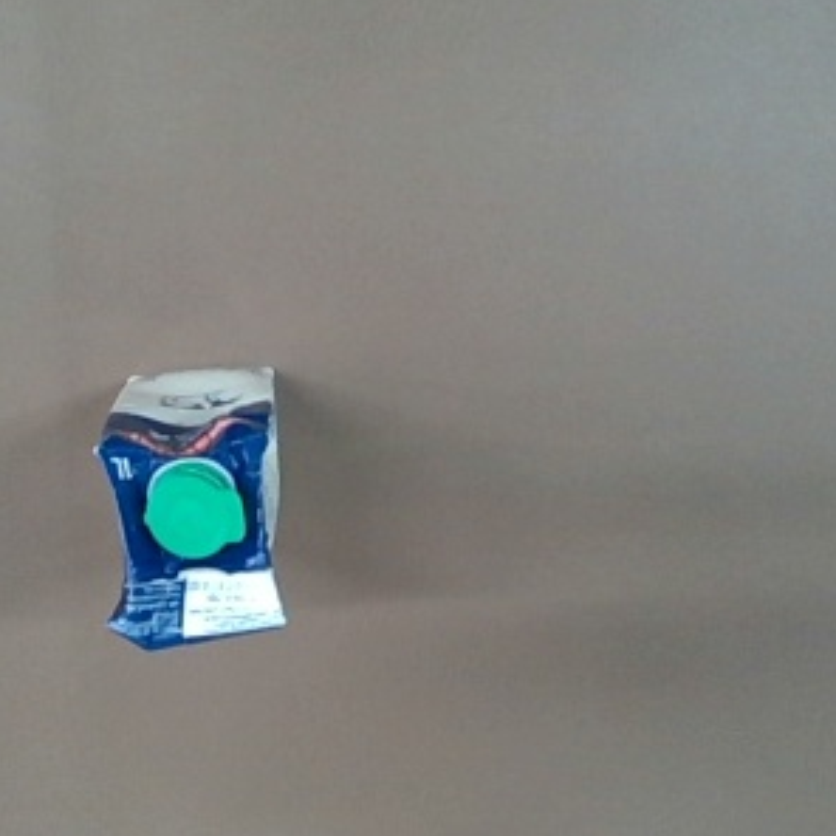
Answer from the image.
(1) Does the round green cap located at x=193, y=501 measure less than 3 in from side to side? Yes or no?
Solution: Yes
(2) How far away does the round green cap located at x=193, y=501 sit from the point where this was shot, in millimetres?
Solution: Approximately 376 mm
